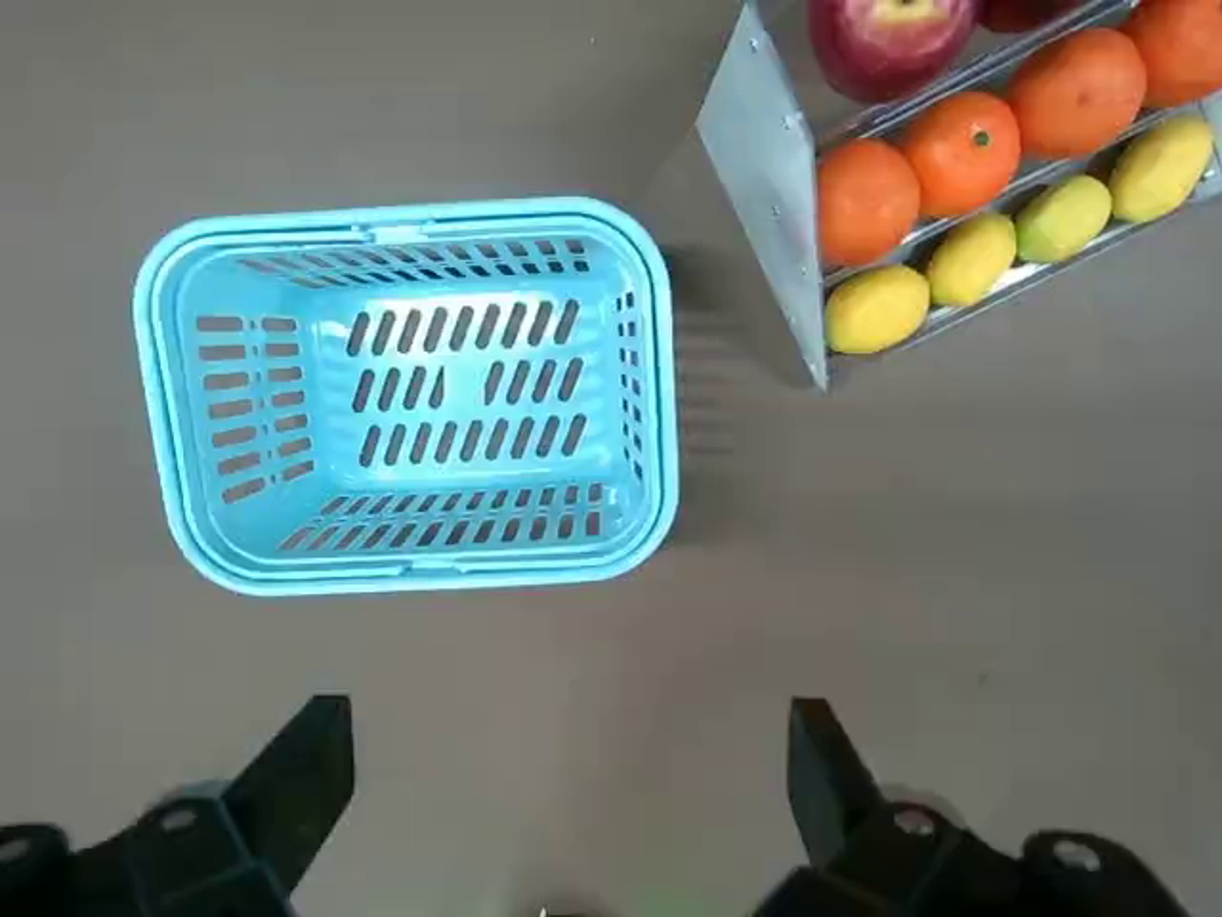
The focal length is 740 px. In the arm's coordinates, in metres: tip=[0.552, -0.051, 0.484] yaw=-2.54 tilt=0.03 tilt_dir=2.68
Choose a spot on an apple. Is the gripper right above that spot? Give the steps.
Apple: at (881, 48)
Where the gripper would land: (605, 442)
Offset right in the picture: about 0.134 m
Offset up in the picture: about 0.217 m
Picture right, in the arm's axes = (cos(yaw), sin(yaw)) = (cos(-2.54), sin(-2.54)) = (-0.824, -0.566)
Picture up, in the arm's axes = (-sin(yaw), cos(yaw)) = (0.566, -0.824)
Move = offset right * picture right + offset up * picture up = 0.134 * (-0.824, -0.566) + 0.217 * (0.566, -0.824) = (0.012, -0.255) m
Goal = tip + move = (0.552, -0.051) + (0.012, -0.255) = (0.564, -0.306) m
Length of the move = sqrt(0.012^2 + (-0.255)^2) = 0.255 m
Lined up (within 0.02 m)? 0.255 >= 0.02, so no
